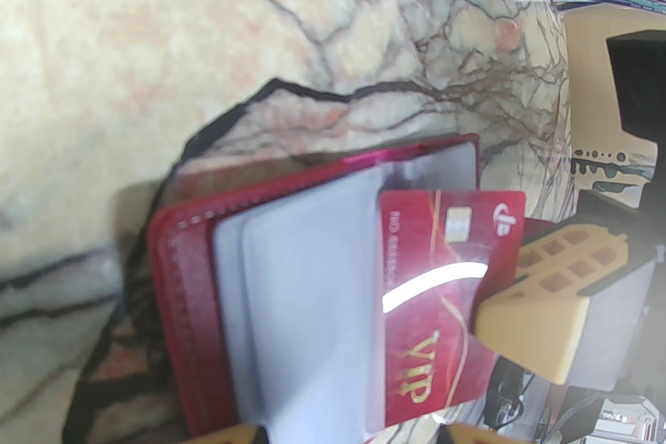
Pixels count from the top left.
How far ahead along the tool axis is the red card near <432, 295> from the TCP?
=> 4.9 centimeters
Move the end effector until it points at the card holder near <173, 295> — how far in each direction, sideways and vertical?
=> left by 2.6 centimeters, then up by 3.9 centimeters
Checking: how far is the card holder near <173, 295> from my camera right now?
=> 7.1 centimeters
